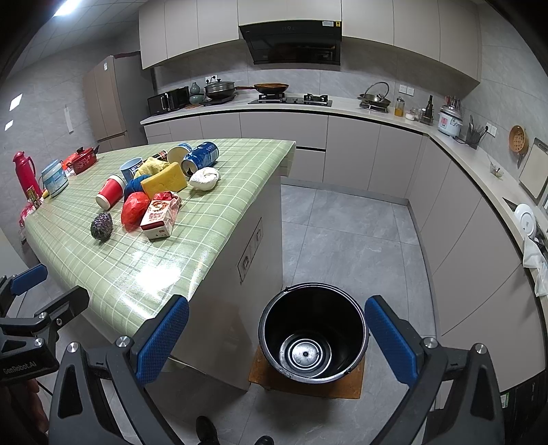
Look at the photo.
Between the low wooden stool at [334, 390] and point [331, 70], what's closest to the camera? Format: JSON
=> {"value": "low wooden stool at [334, 390]"}
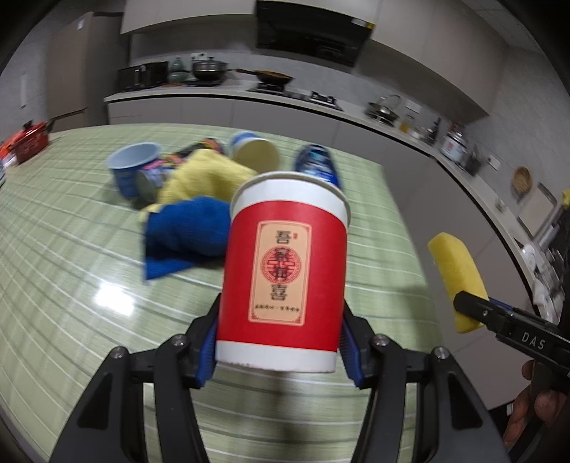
Between the red paper cup at [285, 270] and the blue cup at [133, 167], what's closest to the camera? Format: JSON
=> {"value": "red paper cup"}
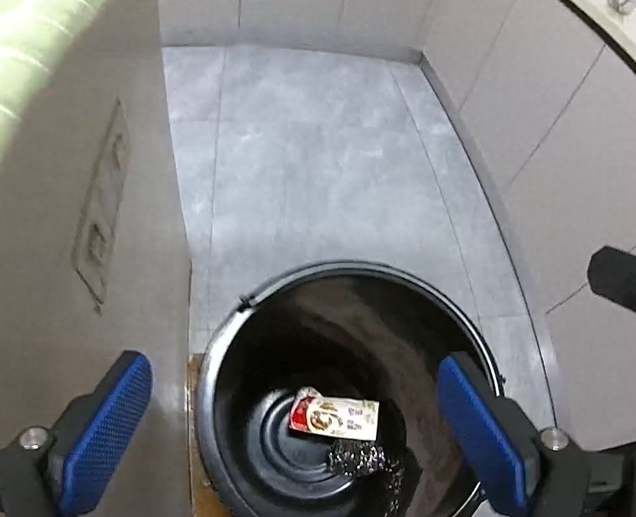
Between the milk carton at [334, 412] and point [387, 119], what's closest to the camera? Format: JSON
=> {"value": "milk carton at [334, 412]"}
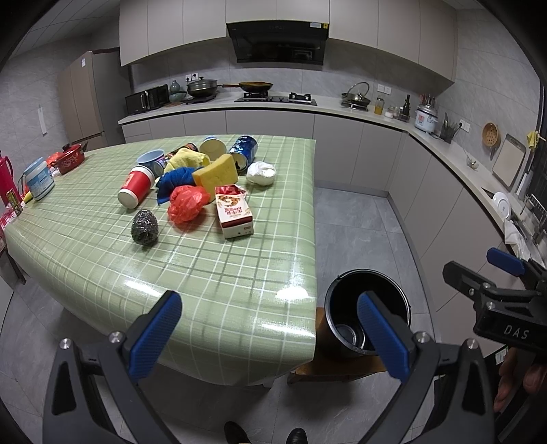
Between the green checked table at [219, 273] and point [263, 325], what's closest to the camera? Format: JSON
=> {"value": "point [263, 325]"}
